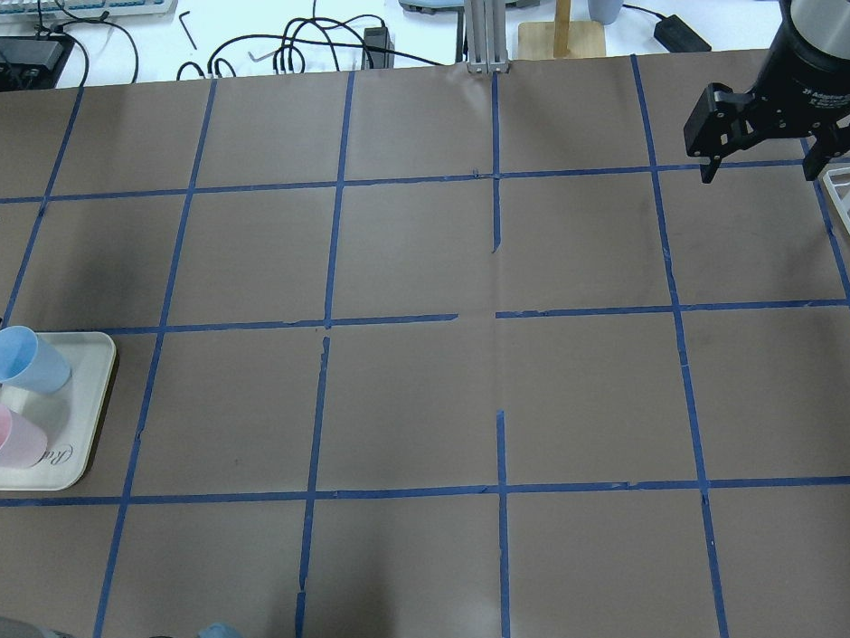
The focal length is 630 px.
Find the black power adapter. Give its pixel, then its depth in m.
(671, 32), 1.162 m
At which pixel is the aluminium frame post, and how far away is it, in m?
(486, 47), 1.019 m
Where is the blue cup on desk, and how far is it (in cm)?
(605, 12), 117.7 cm
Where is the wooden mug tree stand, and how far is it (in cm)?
(561, 38), 114.6 cm
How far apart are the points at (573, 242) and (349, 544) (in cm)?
51.5
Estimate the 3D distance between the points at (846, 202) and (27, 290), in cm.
121.0
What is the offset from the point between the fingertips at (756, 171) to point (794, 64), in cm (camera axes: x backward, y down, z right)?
15.2, -3.4, -4.0
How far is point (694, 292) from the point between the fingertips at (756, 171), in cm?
32.4
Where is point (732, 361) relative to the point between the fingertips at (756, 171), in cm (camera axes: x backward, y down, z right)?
-26.4, 18.7, 8.2
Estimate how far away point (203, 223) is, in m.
0.981
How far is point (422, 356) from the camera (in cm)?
86.8
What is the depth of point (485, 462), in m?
0.799
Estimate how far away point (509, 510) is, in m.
0.773
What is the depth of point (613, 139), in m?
0.996
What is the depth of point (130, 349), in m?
0.895
